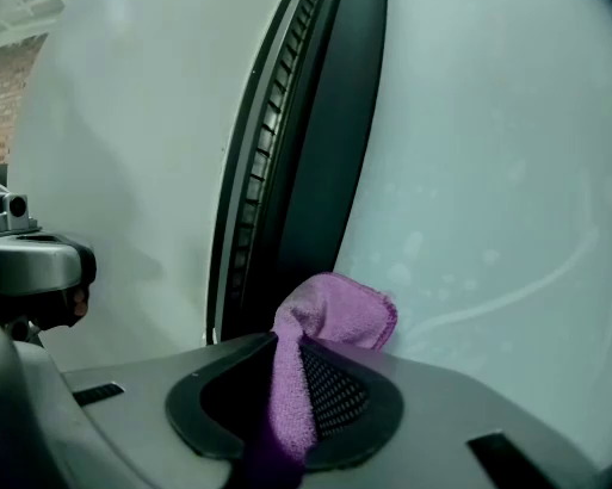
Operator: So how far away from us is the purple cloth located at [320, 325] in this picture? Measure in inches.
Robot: 4.5
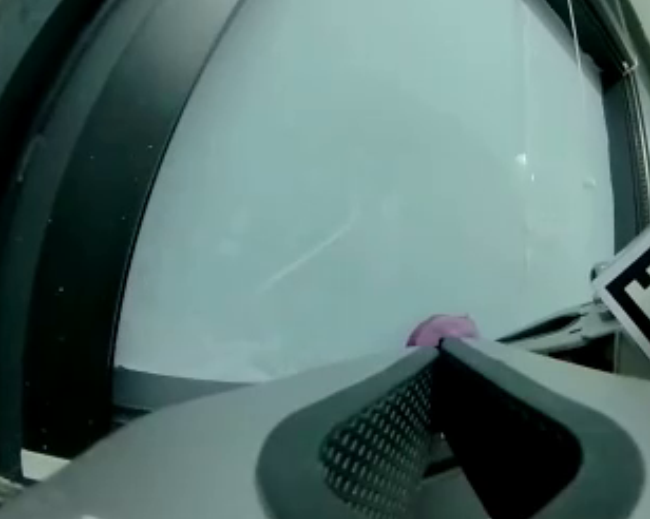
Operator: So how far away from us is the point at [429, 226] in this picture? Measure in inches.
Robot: 11.4
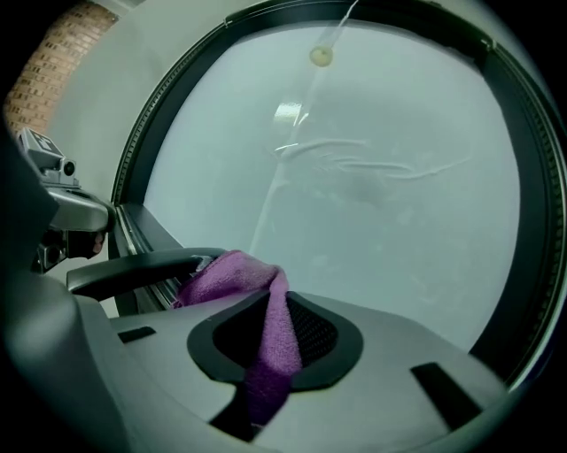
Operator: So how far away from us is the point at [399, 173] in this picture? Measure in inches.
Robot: 4.0
